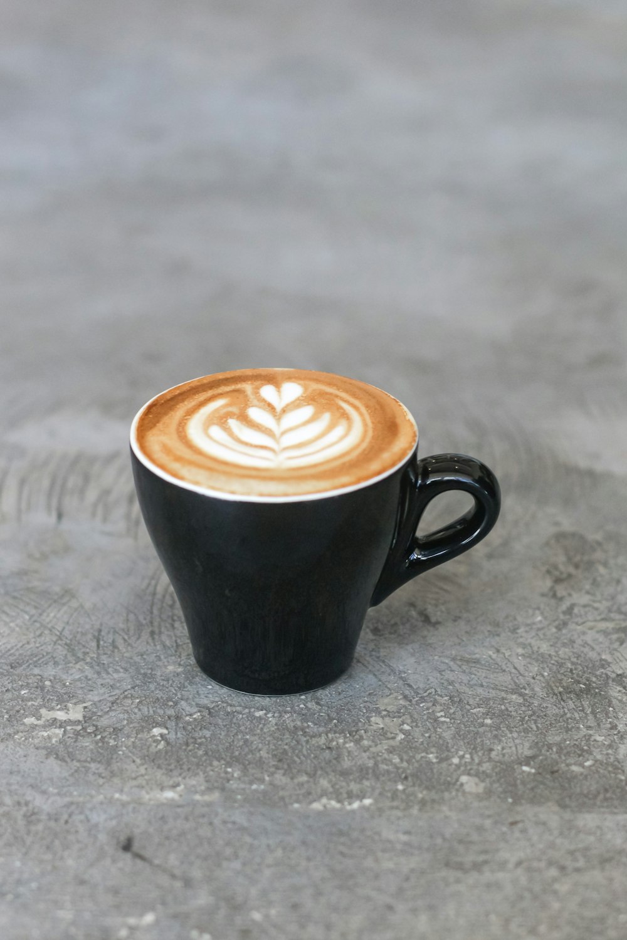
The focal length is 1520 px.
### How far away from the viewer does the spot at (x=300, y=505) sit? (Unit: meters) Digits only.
0.460

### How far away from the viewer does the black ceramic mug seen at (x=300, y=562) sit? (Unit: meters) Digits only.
0.473

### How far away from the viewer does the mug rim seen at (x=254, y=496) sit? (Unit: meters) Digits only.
0.458

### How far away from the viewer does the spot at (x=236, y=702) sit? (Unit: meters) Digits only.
0.507

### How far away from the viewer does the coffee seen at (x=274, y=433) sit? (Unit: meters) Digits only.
0.490

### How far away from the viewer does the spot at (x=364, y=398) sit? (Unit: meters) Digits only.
0.512

